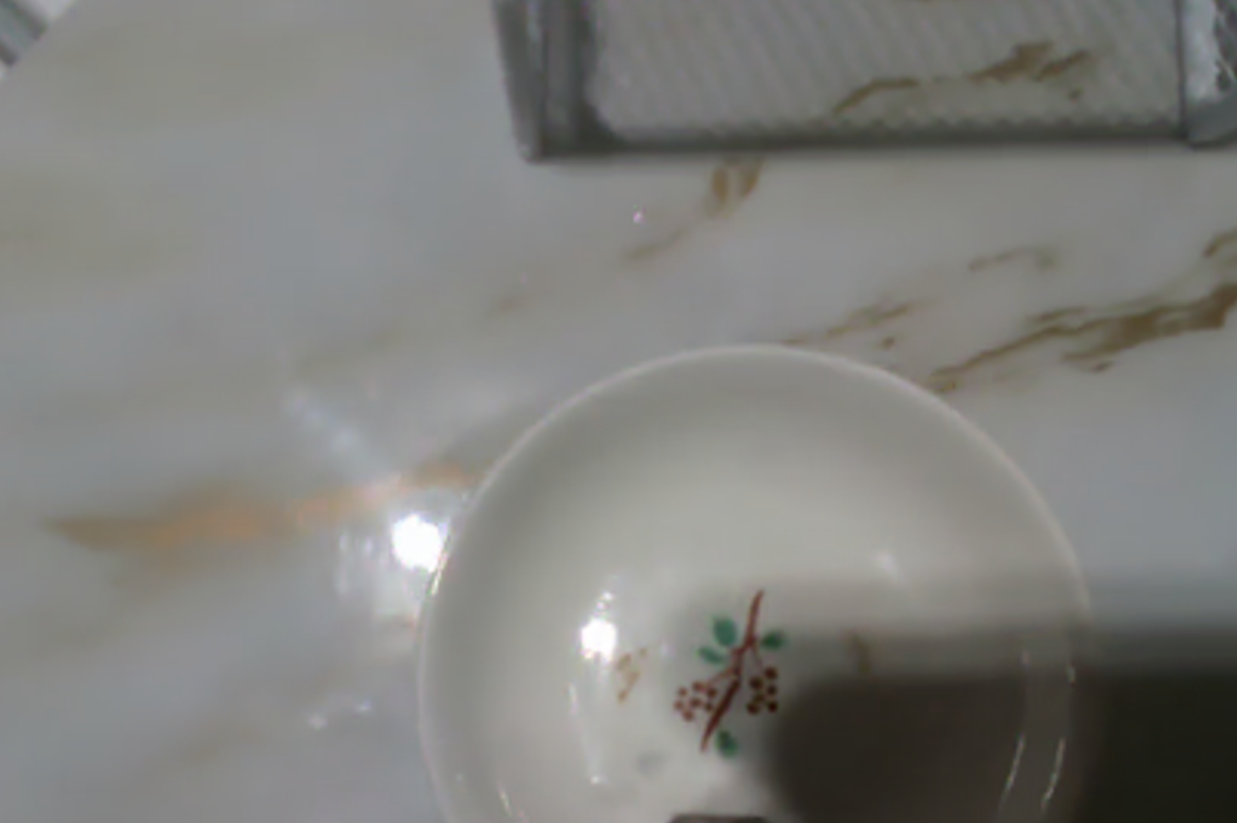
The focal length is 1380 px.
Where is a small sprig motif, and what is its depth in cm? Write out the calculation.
Location: (739, 653)
Edge pixels: (696, 653), (775, 692)
Size in pixels = √((775 − 696)² + (692 − 653)²) = 88 px
Actual size ≈ 1.4 cm
Distance = focal length × actual size / size in pixels = 1380 × 1.4 / 88 = 22.0 cm
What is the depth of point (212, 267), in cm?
24.1
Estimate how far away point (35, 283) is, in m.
0.243
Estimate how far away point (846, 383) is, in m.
0.207
